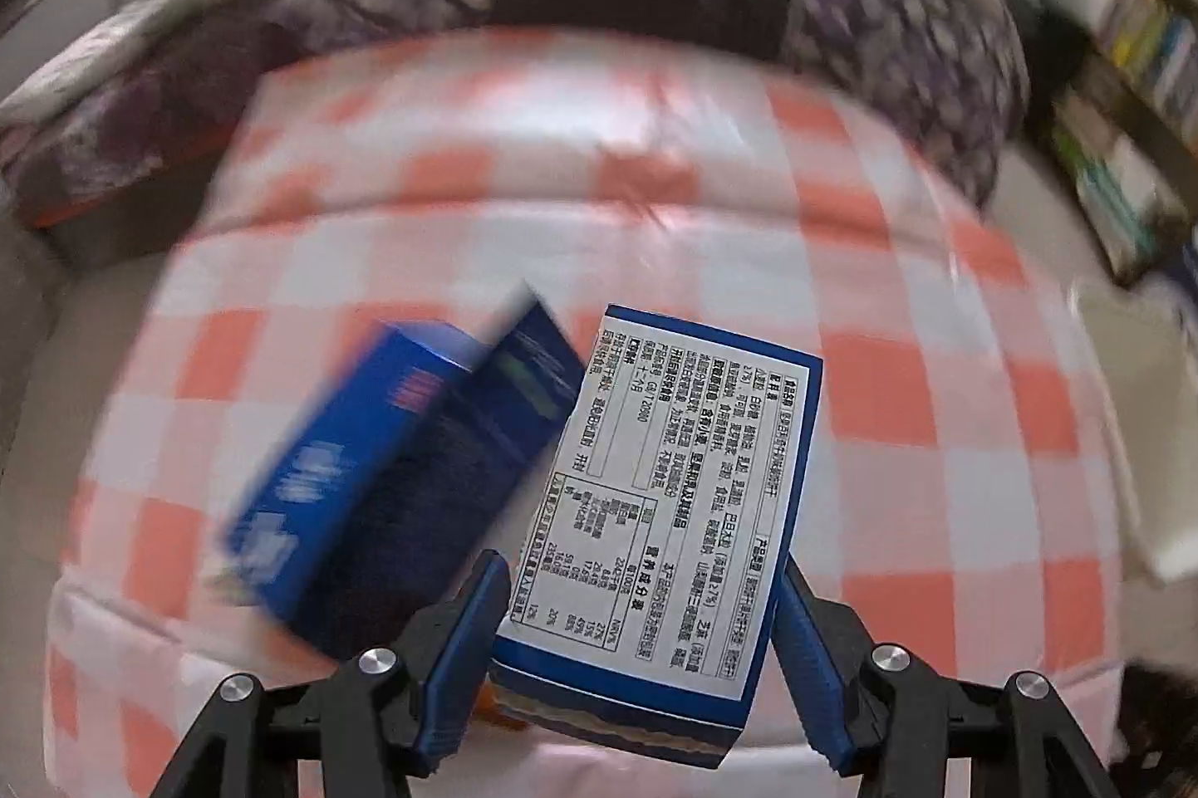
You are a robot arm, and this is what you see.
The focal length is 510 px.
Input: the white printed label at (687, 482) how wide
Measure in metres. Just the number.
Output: 0.053
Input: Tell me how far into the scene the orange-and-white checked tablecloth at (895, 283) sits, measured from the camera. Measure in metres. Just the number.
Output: 0.234
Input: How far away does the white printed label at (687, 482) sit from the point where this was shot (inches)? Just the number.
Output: 4.4
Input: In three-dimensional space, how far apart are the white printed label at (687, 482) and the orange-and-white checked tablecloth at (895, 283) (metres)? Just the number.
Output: 0.196
